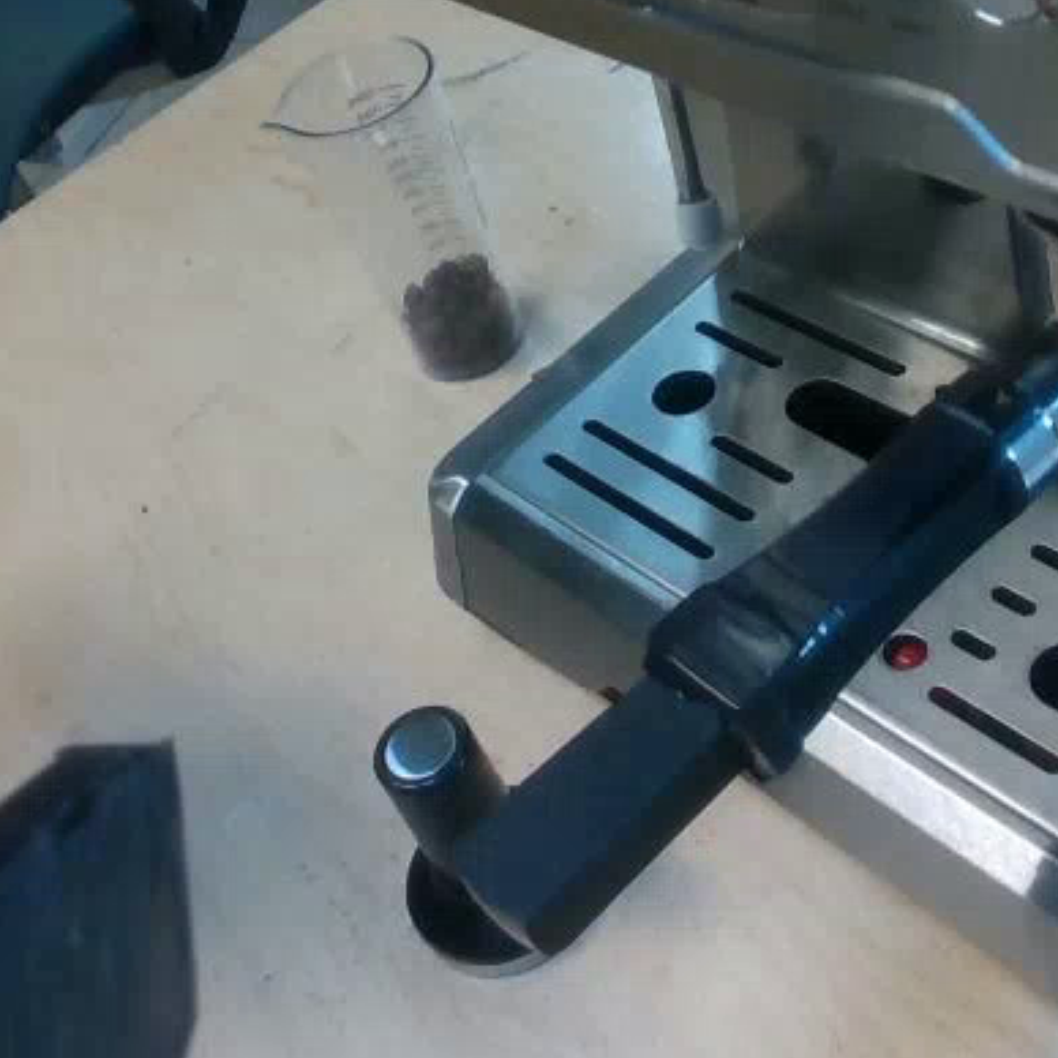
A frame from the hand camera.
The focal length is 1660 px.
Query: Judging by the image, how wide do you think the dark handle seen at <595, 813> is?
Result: ~2.3 cm.
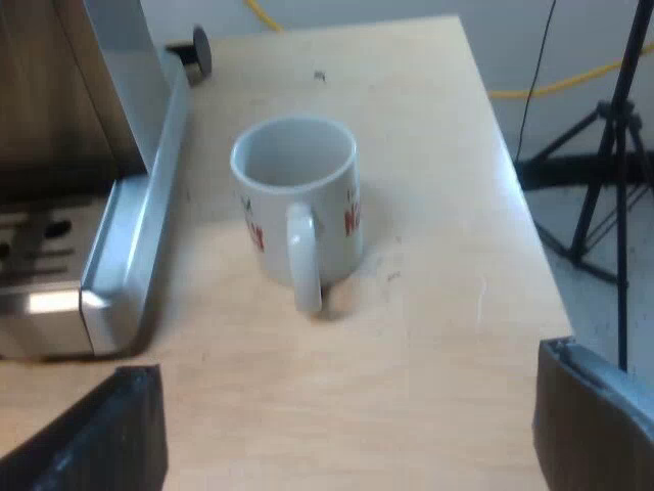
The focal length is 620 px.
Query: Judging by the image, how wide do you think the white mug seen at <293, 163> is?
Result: ~7.5 cm.
